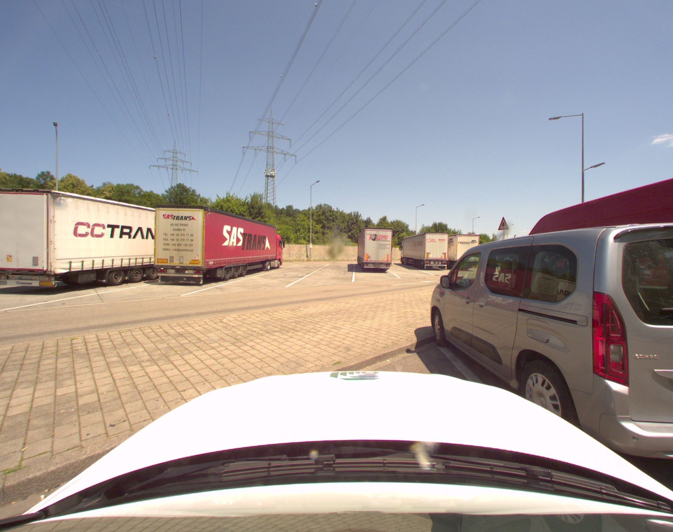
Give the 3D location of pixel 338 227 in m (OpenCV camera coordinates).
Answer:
(0.42, -7.45, 57.99)

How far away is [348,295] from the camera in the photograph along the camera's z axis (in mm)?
11767

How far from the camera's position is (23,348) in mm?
4782

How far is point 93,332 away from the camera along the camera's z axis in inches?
251

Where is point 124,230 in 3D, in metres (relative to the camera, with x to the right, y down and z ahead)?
(-10.57, -1.77, 15.45)

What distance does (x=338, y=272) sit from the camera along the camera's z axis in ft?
87.6

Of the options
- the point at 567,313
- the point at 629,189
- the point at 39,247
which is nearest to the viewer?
the point at 567,313

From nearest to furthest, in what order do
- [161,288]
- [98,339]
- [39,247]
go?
[98,339]
[39,247]
[161,288]

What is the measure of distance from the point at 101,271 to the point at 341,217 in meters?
48.8

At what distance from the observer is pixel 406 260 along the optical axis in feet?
142

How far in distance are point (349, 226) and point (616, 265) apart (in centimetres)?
5886

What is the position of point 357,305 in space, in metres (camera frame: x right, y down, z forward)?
(0.62, 1.13, 8.78)

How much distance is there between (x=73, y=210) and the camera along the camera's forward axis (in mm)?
12751

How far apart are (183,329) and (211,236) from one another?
428 inches

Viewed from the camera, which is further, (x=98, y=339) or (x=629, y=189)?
(x=98, y=339)

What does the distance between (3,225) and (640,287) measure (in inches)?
707

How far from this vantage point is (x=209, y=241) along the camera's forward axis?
15859 mm

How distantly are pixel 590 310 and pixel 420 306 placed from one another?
260 inches

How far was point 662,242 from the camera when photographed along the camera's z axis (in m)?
2.04

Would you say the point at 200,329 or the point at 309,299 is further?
the point at 309,299

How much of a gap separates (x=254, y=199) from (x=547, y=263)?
155ft

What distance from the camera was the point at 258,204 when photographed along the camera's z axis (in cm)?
4562

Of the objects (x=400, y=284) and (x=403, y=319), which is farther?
(x=400, y=284)
